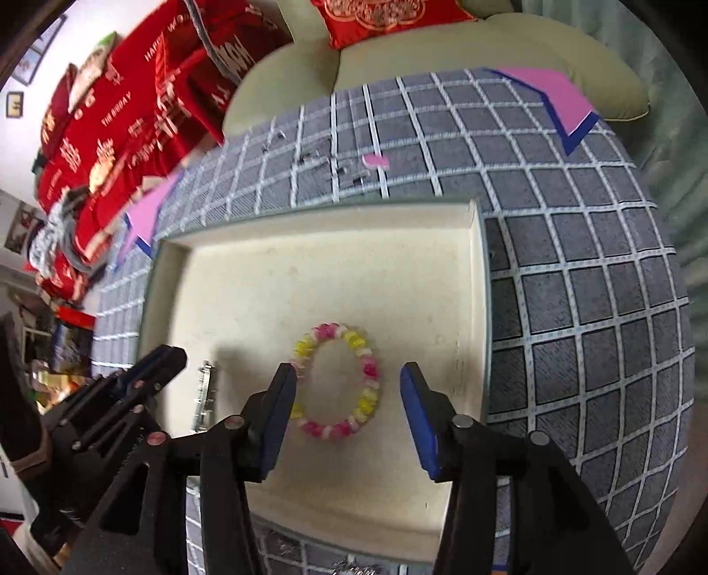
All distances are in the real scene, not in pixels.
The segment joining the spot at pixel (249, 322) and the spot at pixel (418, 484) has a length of 6.5 inches.
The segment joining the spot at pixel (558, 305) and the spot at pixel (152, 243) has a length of 17.4 inches.
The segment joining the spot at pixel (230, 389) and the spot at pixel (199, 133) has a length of 30.4 inches.
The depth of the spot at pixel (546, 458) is 2.1 inches.
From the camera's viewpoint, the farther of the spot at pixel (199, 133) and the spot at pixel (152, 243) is the spot at pixel (199, 133).
